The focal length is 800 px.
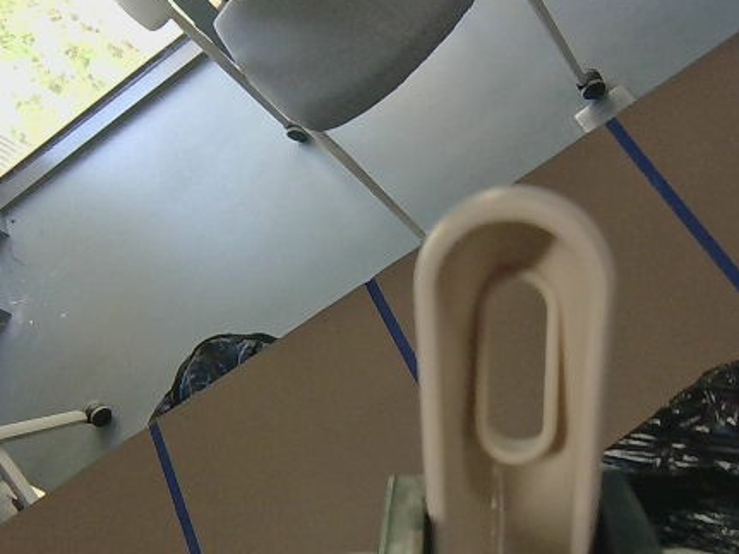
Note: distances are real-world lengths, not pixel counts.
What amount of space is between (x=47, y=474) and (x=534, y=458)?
190.0 centimetres

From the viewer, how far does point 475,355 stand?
13.9 cm

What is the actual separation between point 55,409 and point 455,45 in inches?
48.29

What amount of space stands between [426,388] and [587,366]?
0.027m

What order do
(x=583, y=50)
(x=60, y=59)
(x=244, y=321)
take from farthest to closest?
(x=60, y=59)
(x=244, y=321)
(x=583, y=50)

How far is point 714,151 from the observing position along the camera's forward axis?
0.581m

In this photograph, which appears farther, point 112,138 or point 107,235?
point 112,138

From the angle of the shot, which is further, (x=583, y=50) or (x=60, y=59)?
(x=60, y=59)

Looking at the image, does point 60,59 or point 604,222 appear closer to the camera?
point 604,222

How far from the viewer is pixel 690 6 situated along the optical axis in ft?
5.104

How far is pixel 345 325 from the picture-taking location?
2.212ft

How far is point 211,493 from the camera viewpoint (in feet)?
2.210

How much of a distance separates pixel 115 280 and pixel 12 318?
0.322 m

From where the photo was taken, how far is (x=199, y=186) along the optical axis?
1.980m

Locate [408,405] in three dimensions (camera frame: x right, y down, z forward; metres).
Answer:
(0.031, 0.100, 0.619)

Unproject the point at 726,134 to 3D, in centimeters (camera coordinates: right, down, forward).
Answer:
(26.6, -10.7, 58.2)

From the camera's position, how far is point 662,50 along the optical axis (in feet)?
5.066

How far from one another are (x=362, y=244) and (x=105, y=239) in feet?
2.406

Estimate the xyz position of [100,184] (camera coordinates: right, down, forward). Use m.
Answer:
(-0.685, -0.235, 2.153)

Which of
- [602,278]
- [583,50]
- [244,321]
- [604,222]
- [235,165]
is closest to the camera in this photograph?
[602,278]

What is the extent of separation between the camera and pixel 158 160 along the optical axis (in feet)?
6.847

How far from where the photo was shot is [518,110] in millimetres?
1646

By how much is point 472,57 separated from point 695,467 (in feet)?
4.700
